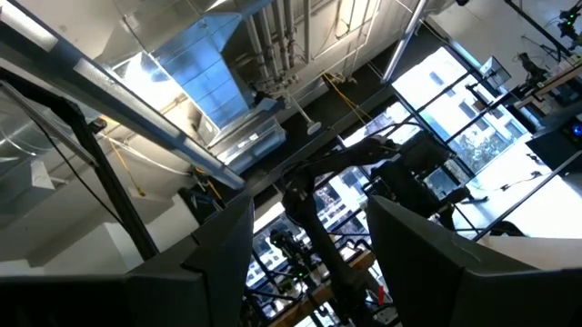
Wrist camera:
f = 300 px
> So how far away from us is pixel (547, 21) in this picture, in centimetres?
324.2 cm.
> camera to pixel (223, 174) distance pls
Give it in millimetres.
4091 mm.
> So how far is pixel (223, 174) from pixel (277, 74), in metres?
1.521 m.
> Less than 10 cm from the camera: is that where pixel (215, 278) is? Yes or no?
Yes.
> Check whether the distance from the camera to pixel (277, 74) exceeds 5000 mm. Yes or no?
No.
